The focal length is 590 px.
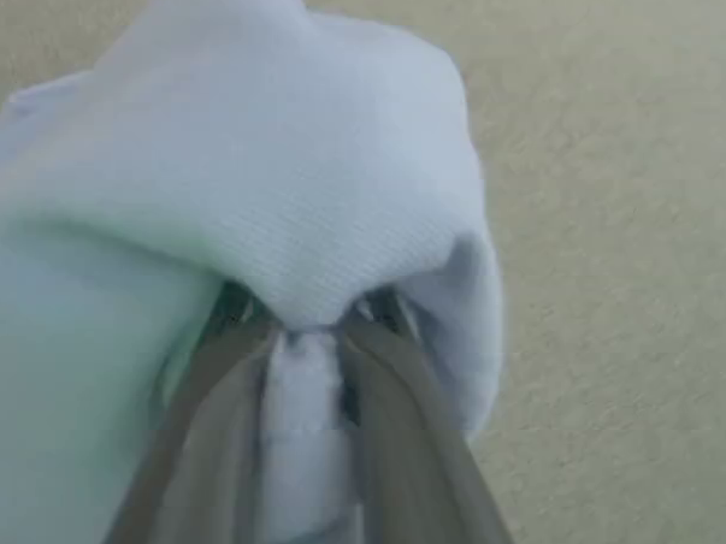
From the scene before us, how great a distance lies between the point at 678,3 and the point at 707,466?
31.1cm

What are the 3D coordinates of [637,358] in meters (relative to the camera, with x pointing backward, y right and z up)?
(-0.296, 0.126, -0.039)

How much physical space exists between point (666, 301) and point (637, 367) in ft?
0.136

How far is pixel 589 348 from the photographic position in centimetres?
28.7

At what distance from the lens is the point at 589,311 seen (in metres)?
0.293

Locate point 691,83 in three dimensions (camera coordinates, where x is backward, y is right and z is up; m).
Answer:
(-0.384, 0.206, 0.120)

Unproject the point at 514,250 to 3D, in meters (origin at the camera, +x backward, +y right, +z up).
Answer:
(-0.289, 0.071, 0.011)

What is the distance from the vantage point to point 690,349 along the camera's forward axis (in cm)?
30.8

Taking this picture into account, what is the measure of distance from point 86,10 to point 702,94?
368 mm

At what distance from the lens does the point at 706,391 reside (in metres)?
0.304

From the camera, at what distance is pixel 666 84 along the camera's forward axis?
37.3cm

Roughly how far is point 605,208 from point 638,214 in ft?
0.067

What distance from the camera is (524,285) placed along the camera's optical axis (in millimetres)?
285

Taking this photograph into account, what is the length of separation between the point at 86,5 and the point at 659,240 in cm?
31.6

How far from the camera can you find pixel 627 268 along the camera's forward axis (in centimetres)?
30.9

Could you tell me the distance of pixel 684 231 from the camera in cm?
33.2

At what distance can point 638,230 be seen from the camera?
0.320m

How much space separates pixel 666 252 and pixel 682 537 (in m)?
0.133
